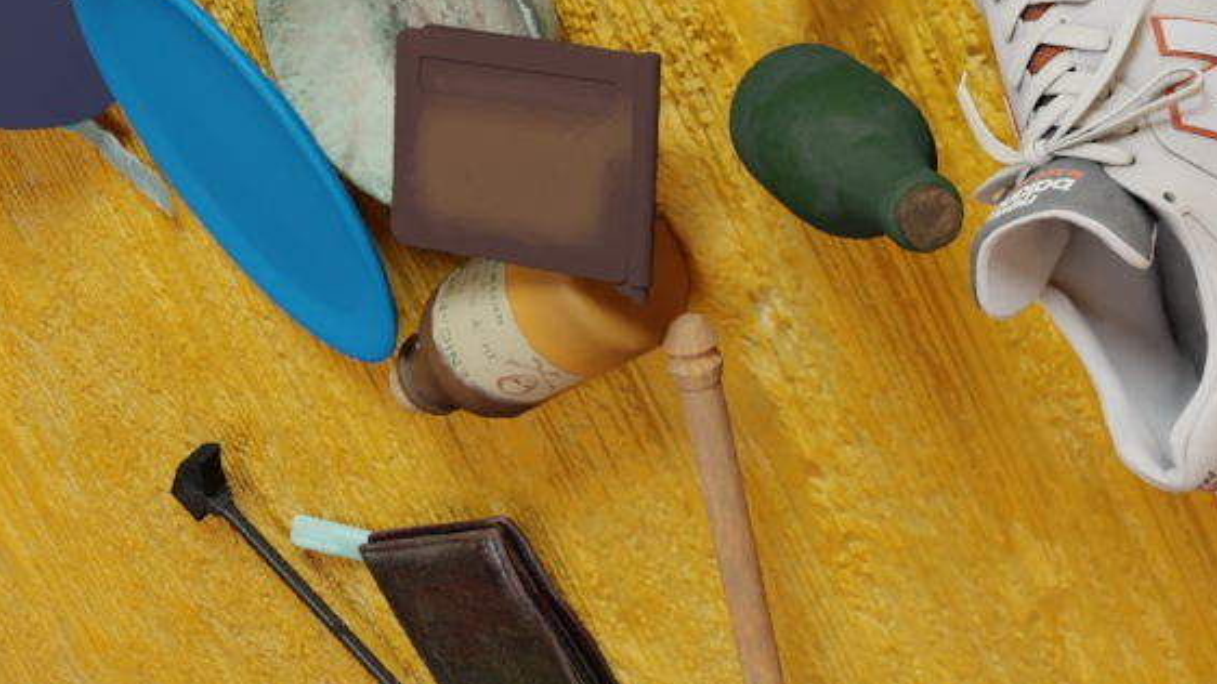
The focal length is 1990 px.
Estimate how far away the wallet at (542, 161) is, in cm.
74.8
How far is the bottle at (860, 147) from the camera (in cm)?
62.8
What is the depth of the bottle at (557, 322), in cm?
83.1
